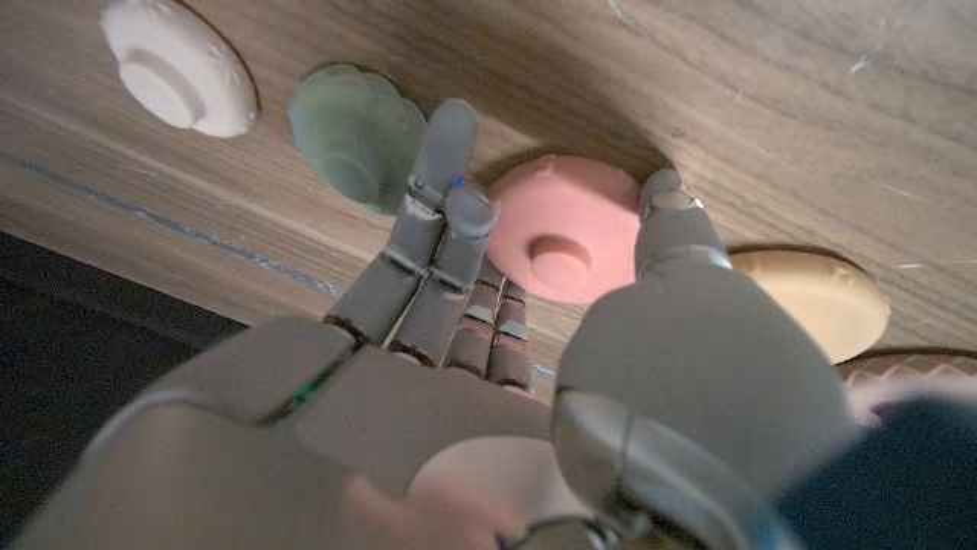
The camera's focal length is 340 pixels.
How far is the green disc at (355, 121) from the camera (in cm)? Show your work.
True size: about 4.4 cm
Endpoints: (333, 186), (373, 72)
Size in the image = sqrt((373 - 333)^2 + (186 - 72)^2) = 121 px
Distance = focal length * true size / size in the image = 340 * 4.4 / 121 = 12.4 cm
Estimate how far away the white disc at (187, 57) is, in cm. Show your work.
True size: about 4.2 cm
Endpoints: (141, 105), (214, 31)
Size in the image = sqrt((214 - 141)^2 + (105 - 31)^2) = 104 px
Distance = focal length * true size / size in the image = 340 * 4.2 / 104 = 13.7 cm
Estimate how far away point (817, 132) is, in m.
0.104
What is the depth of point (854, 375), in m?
0.182
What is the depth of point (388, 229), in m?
0.205
